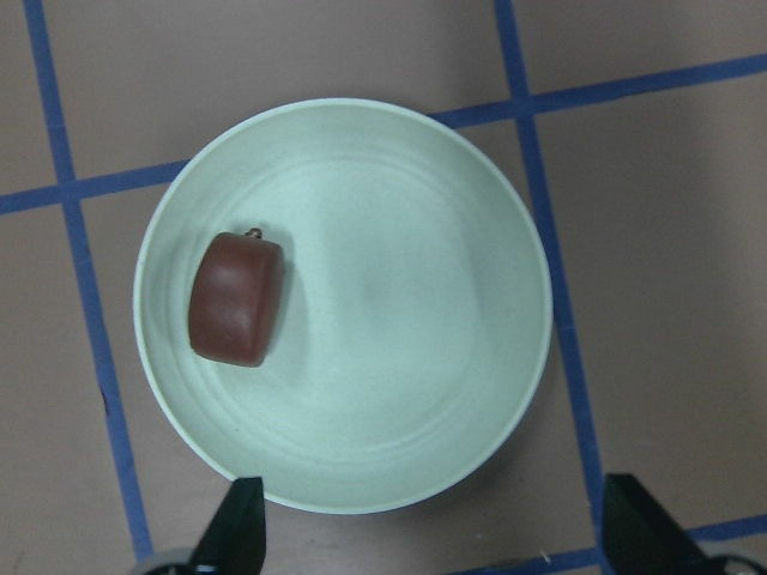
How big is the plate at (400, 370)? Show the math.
True size ≈ 19.8 cm
Edges: (134, 306), (550, 306)
Size in pixels = 550 − 134 = 416 px
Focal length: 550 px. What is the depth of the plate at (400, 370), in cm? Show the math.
Depth = focal length × true size ÷ size in pixels = 550 × 19.8 ÷ 416 = 26.2 cm
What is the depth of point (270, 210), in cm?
28.5
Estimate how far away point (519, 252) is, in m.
0.271
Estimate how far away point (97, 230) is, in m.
0.289
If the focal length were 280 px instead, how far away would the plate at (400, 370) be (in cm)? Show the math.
Depth = focal length × true size ÷ size in pixels = 280 × 19.8 ÷ 416 = 13.3 cm
